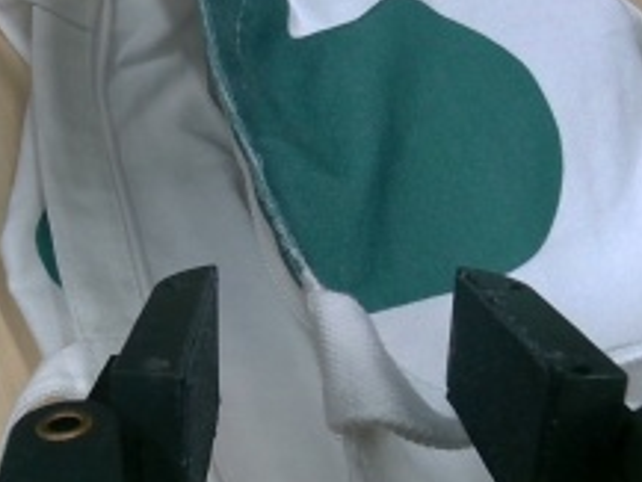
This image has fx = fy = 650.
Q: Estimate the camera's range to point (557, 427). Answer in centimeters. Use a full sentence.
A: Point (557, 427) is at a depth of 7 centimetres.
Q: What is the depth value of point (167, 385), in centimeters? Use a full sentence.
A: Point (167, 385) has a depth from the camera of 7 centimetres.
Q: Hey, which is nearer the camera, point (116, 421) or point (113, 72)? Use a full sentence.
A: Depth-wise, of point (116, 421) and point (113, 72), the nearer is point (116, 421).
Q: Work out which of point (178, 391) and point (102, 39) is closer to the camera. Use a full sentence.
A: When point (178, 391) and point (102, 39) are compared by distance to the camera, the closer is point (178, 391).
